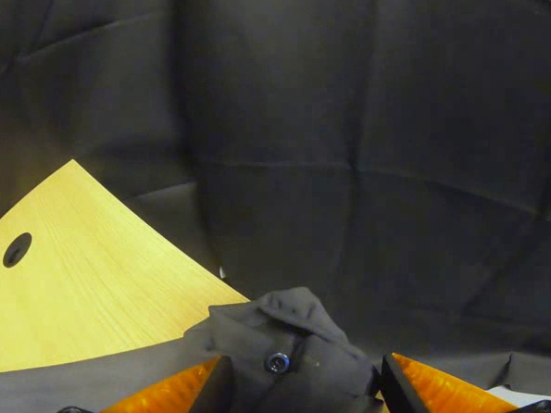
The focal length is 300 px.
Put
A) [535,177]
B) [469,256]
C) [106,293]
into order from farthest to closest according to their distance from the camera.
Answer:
[469,256], [535,177], [106,293]

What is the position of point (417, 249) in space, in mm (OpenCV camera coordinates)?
(249, 82, 474)

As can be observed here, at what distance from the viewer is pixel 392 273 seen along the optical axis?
509mm

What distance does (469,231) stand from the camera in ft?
1.38

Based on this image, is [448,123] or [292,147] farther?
[292,147]

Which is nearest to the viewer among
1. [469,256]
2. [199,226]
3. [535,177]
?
[535,177]

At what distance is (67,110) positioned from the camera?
37.3 centimetres

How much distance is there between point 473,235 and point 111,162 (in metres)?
0.67

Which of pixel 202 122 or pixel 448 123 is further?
pixel 202 122

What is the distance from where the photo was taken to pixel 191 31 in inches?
15.65

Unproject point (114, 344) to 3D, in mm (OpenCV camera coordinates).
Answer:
(-154, 138, 218)

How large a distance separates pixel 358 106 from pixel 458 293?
1.419ft

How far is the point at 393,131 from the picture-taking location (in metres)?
0.39

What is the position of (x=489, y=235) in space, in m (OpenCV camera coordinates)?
(0.363, 0.047, 0.408)

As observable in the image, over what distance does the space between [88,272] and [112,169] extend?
0.28m

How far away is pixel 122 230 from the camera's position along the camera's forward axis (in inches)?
13.40

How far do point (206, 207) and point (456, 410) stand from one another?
0.56 m

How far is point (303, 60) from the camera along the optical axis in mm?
377

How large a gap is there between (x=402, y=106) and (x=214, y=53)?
0.983ft

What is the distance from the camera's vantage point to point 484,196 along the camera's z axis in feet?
1.25

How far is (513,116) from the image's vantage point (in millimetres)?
301

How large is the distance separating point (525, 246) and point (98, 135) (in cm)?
78.7

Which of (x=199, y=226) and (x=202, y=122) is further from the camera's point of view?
(x=199, y=226)
